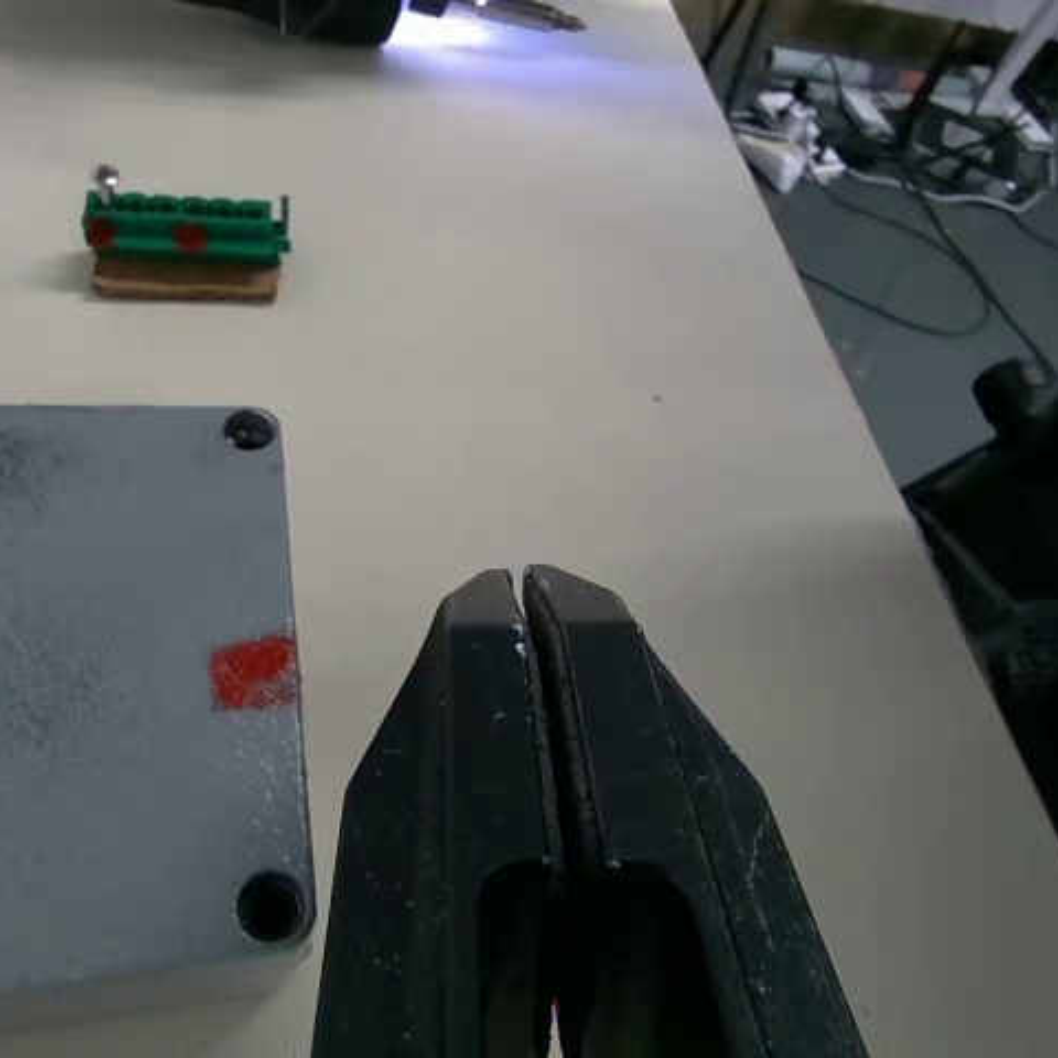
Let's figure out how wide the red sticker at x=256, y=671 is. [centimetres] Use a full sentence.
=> Width-wise, the red sticker at x=256, y=671 comes in at 1.1 centimetres.
